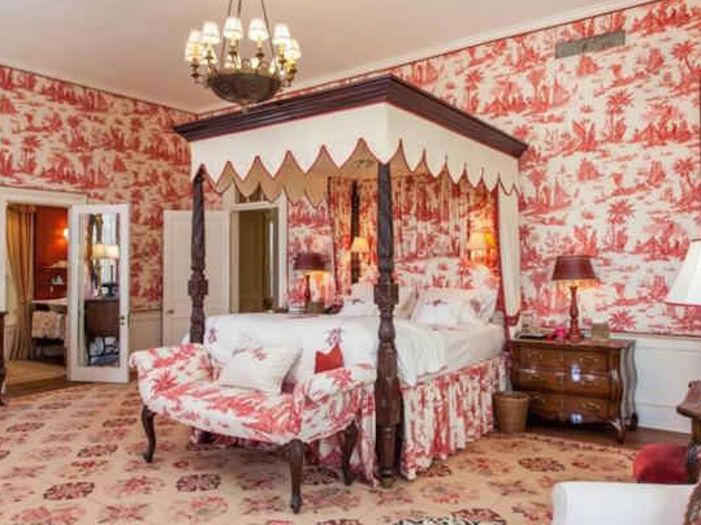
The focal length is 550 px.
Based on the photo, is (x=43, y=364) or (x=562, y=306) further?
(x=43, y=364)

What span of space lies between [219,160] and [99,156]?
11.0 ft

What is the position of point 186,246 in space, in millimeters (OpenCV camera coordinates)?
(-2027, -204, 6936)

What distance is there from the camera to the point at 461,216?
5215 mm

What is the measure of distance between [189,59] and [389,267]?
1.80m

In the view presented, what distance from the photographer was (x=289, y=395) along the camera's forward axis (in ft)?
10.9

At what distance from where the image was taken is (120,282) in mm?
6326

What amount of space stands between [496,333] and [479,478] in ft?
4.94

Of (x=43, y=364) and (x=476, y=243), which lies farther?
(x=43, y=364)

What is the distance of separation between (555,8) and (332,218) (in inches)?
117

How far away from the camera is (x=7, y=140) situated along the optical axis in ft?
19.1

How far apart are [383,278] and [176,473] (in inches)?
70.5

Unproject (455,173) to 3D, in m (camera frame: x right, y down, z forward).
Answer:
(0.74, -0.62, 3.82)

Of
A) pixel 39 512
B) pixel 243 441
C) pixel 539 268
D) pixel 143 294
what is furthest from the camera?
pixel 143 294

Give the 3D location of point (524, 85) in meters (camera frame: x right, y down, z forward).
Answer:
(1.57, -1.60, 4.89)

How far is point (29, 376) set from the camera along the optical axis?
21.9ft

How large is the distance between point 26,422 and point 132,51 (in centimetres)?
358

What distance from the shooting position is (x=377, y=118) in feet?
10.3

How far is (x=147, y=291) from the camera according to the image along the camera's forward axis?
7.05m

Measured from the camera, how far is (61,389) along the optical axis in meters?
6.00

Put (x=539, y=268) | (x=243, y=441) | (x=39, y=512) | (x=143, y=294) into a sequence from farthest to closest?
(x=143, y=294)
(x=539, y=268)
(x=243, y=441)
(x=39, y=512)

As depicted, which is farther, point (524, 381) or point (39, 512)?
point (524, 381)

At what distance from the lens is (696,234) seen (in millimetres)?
4085
